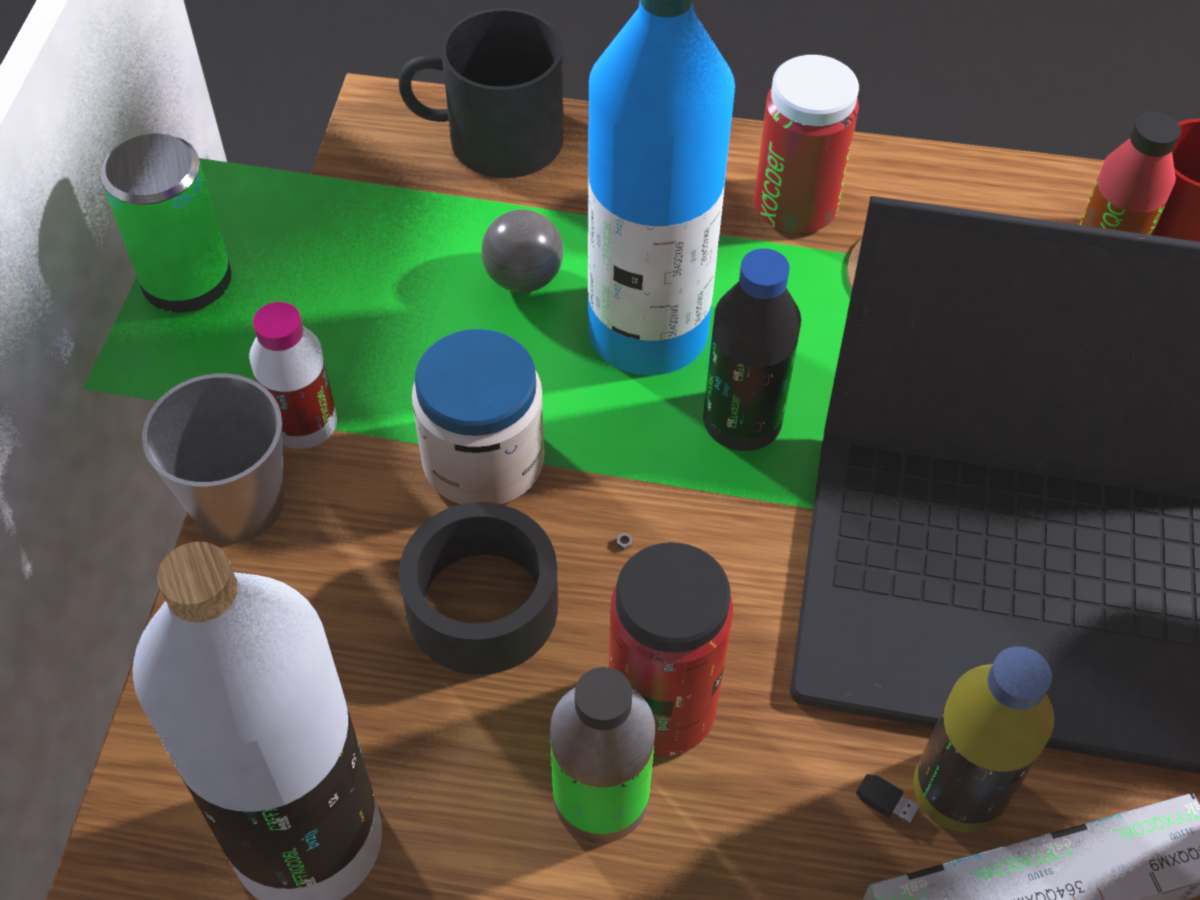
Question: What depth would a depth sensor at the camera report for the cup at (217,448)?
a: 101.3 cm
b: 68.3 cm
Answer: a

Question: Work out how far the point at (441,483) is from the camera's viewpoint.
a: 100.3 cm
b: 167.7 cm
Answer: a

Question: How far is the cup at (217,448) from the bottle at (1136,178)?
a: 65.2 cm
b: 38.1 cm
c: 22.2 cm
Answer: a

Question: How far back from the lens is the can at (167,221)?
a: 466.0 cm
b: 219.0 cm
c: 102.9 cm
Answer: c

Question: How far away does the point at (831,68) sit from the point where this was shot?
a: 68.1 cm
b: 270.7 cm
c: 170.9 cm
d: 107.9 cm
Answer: d

